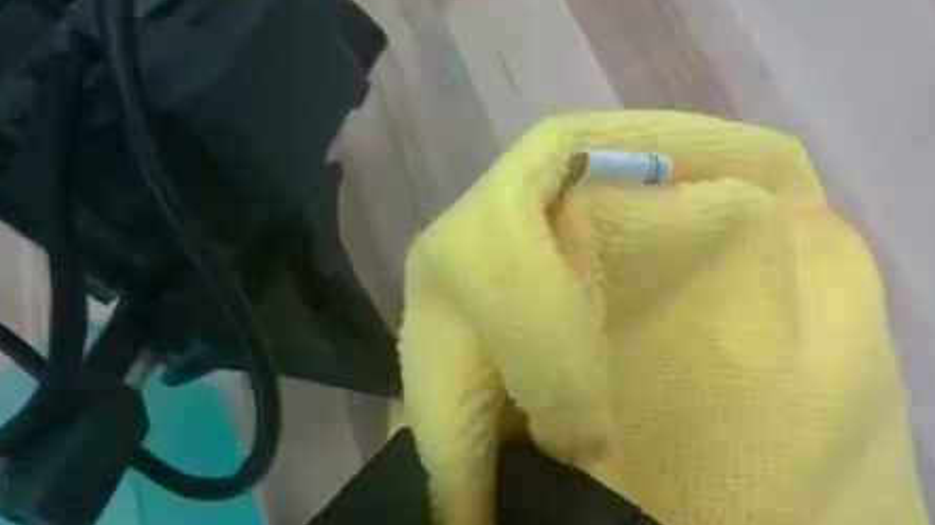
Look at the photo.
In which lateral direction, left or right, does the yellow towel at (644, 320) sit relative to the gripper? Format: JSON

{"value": "right"}

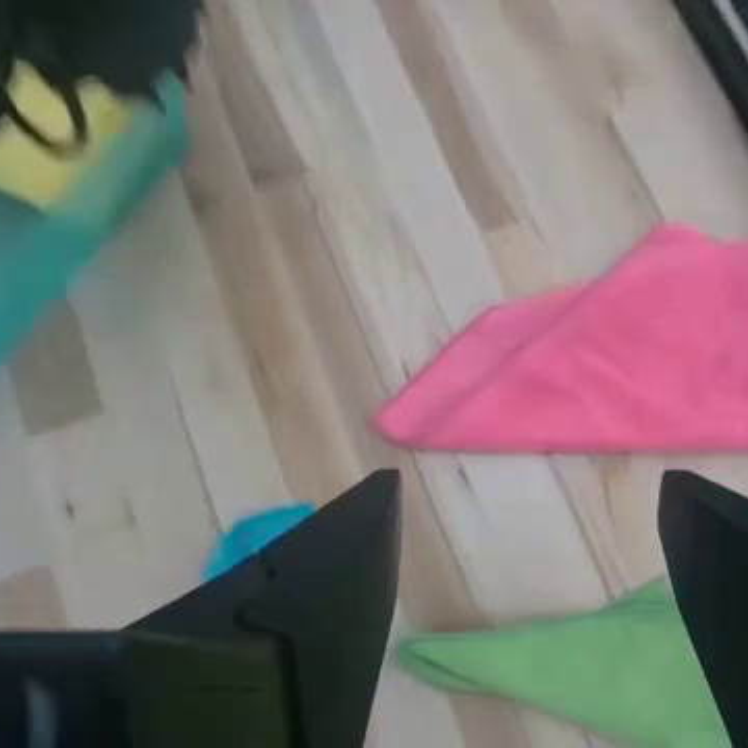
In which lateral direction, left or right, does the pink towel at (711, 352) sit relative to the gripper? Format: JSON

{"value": "right"}

